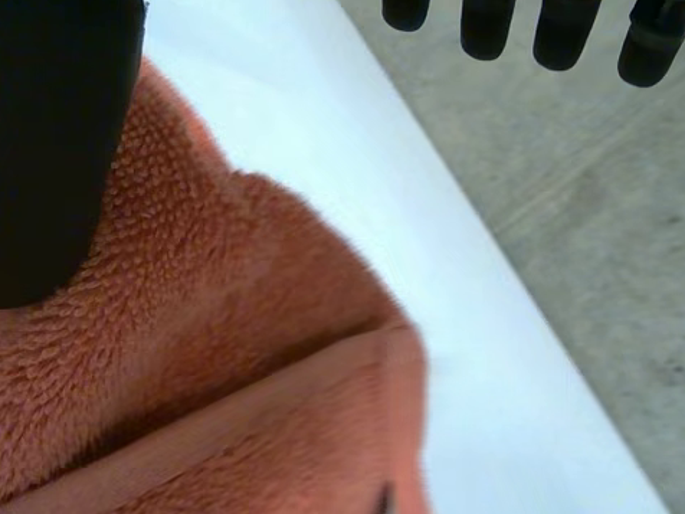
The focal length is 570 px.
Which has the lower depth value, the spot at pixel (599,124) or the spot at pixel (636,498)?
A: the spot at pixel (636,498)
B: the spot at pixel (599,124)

A

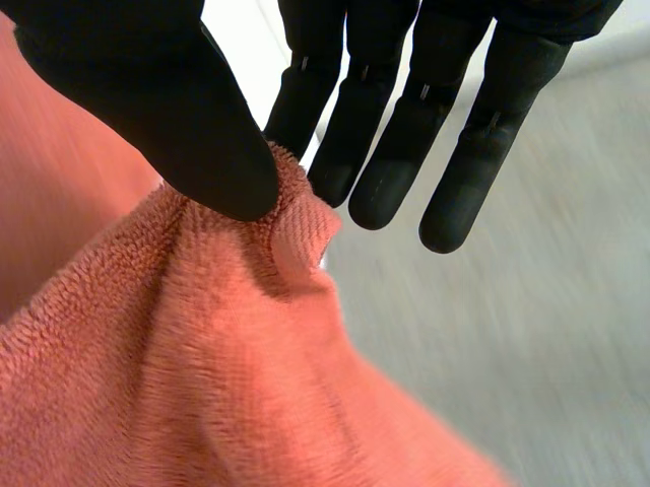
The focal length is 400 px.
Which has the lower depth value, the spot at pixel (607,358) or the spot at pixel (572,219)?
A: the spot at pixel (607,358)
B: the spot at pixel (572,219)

A

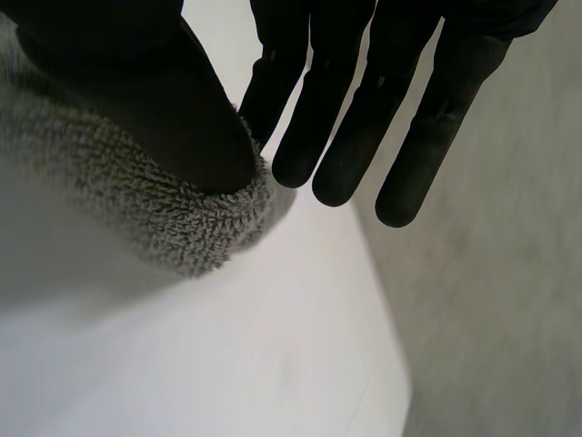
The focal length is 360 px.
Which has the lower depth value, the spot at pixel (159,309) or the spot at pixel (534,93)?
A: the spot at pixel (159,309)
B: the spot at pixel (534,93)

A

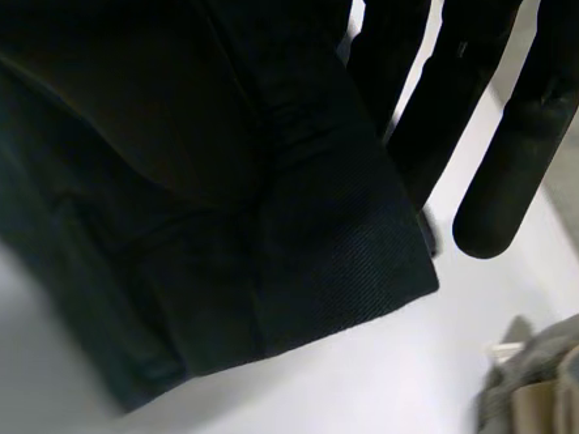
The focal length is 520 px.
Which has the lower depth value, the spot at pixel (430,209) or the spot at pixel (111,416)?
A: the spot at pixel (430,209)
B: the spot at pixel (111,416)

B

